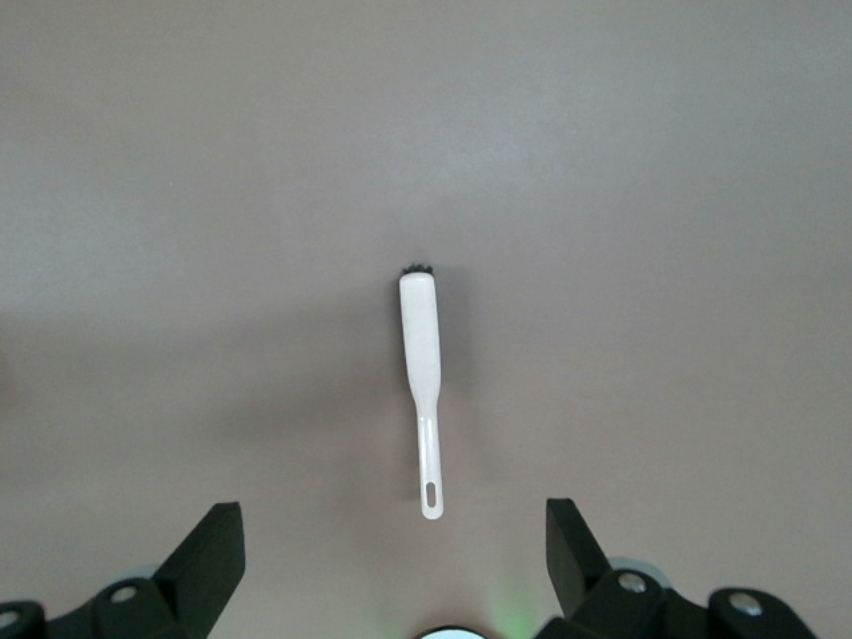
Operator: how far is the brush away from the gripper tips
Use cm. Roughly is fine.
Robot: approximately 44 cm
